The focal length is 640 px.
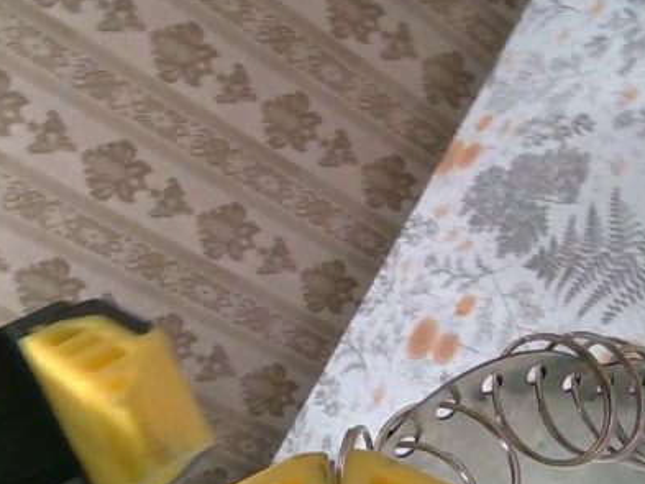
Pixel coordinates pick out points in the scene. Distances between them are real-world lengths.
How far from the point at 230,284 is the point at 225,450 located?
0.201 metres

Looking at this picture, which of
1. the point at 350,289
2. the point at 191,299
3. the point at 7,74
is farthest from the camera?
the point at 350,289

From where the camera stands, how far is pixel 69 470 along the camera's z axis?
196mm

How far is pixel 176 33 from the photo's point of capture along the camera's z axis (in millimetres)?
666

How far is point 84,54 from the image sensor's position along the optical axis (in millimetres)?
645

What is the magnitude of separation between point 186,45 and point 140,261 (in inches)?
9.24

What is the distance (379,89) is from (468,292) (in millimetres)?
302

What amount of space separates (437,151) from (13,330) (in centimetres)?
64.8

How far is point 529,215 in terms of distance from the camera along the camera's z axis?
1.706 ft

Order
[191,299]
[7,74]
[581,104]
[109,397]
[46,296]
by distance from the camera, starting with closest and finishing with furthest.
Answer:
[109,397]
[581,104]
[7,74]
[46,296]
[191,299]

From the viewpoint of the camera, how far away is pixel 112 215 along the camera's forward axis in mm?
677

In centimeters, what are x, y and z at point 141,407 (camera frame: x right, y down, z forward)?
(-3.9, 3.6, 13.8)

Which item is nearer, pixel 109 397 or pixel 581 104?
pixel 109 397

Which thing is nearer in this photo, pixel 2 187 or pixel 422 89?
pixel 2 187

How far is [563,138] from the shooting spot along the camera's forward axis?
530 millimetres

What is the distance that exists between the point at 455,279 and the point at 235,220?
26.7 cm

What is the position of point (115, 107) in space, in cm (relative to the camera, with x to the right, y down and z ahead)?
(-21.3, -13.9, 66.1)

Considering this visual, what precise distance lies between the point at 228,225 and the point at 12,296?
0.235 m

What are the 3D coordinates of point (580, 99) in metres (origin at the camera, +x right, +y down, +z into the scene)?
(0.217, -0.120, 0.537)

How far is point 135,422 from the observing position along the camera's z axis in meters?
0.134

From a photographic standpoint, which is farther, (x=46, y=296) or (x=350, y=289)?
(x=350, y=289)

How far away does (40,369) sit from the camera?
0.564ft

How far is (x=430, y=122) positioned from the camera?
76.6cm
